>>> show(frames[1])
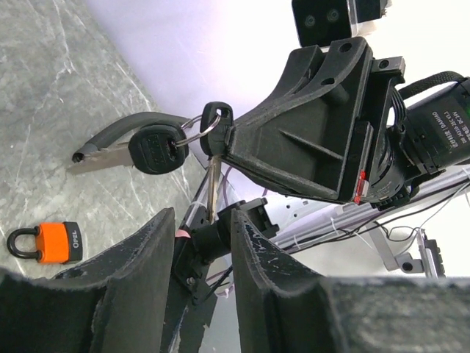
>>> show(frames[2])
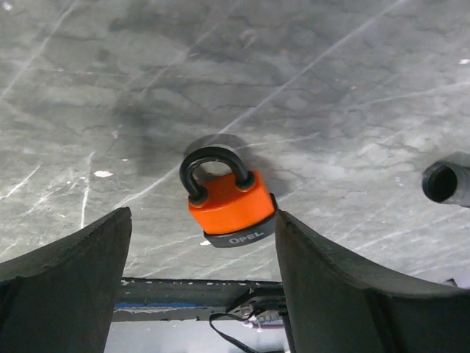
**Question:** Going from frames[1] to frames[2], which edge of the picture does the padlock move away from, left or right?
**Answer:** Left.

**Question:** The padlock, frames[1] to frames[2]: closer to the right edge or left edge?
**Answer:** Right edge.

